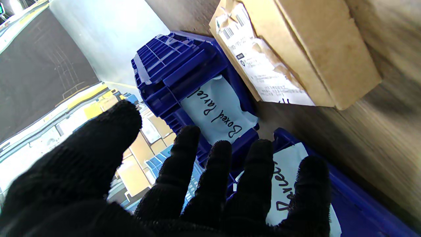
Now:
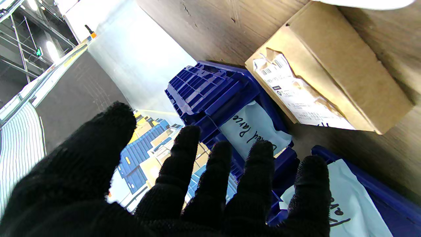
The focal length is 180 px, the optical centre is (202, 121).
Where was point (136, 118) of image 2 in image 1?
[102, 90]
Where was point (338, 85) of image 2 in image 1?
[301, 45]
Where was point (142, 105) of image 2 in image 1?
[110, 77]
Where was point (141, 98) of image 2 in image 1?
[110, 70]
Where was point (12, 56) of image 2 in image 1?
out of view
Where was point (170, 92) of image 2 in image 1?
[135, 62]
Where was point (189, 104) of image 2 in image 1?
[149, 73]
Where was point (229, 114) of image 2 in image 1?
[191, 88]
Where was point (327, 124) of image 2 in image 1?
[287, 100]
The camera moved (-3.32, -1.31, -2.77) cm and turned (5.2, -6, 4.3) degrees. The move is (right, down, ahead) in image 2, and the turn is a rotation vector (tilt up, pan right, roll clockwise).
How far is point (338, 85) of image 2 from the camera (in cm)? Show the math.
Same point in image 1: (301, 45)
Lens distortion: small
Without the rotation = (301, 45) rotated by (-5.2, 6, -4.3) degrees = (317, 51)
Shift in y = 51 - 85 = -34 px
Pixels from centre = 51 - 121 = -70 px
Depth = (focal length * move down - pixels from centre * move ahead) / shift = (180 * (-1.31) - (-70) * (-2.77)) / (-34) = (-235.8 - 193.9) / (-34) = -429.7 / (-34) = 12.6 cm
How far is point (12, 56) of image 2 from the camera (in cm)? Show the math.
Same point in image 1: out of view, so can't triangulate
Depth by eye ≈ 421.8 cm
